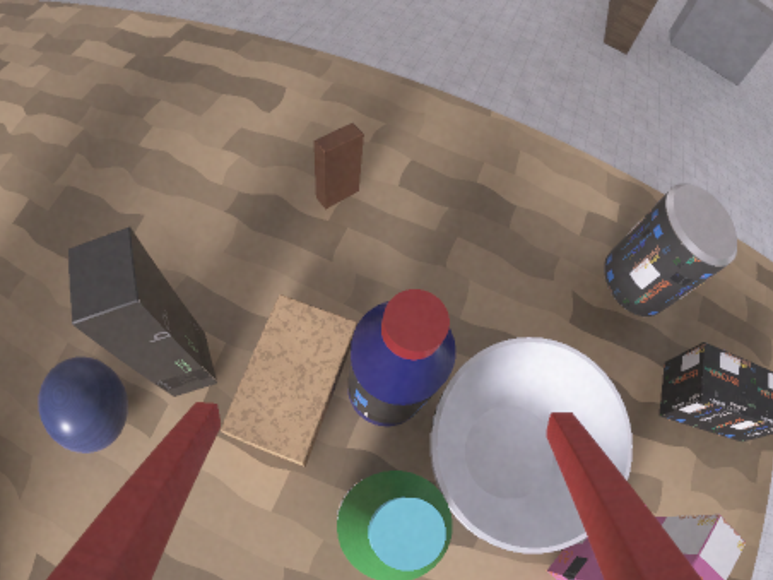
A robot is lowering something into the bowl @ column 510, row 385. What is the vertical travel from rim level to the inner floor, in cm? 5.5cm
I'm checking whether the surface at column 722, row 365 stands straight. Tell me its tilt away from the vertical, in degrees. 90°
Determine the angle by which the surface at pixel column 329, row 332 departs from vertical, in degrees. 90°
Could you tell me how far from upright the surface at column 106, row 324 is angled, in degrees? 0°
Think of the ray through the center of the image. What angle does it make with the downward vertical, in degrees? 25°
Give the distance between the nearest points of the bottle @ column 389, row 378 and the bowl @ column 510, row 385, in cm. 0.4cm
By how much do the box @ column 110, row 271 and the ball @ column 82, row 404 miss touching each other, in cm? 2.7cm
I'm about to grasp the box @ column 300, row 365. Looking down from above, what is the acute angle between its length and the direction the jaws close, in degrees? 73°
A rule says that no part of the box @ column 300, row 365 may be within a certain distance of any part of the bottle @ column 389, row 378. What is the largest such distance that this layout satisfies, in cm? 0.6cm
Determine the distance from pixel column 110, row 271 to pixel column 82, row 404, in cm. 11.7cm
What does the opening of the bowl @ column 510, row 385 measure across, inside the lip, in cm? 13.2cm
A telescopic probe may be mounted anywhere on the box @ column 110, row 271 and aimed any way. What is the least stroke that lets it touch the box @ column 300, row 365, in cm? 2.3cm
